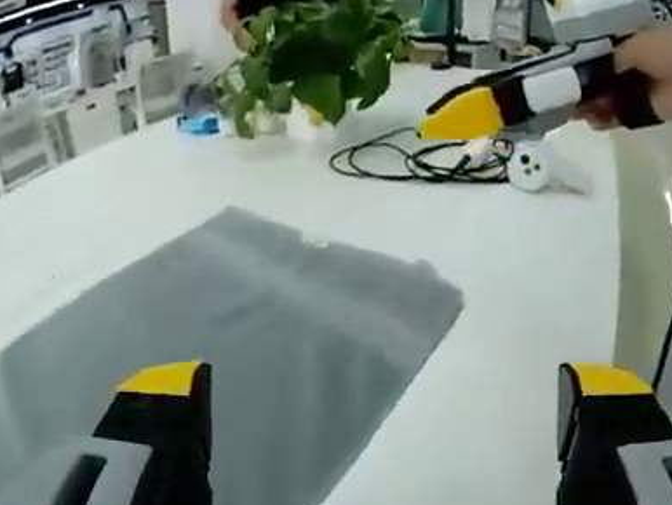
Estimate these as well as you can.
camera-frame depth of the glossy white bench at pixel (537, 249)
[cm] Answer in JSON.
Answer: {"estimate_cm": 37.2}
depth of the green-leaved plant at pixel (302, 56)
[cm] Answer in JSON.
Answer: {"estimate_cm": 55.7}
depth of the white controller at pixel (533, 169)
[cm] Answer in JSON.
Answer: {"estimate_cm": 46.6}
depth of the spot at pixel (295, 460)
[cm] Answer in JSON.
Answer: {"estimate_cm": 22.0}
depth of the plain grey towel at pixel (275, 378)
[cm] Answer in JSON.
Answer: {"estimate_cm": 27.9}
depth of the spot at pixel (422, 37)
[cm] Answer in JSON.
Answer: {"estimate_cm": 152.8}
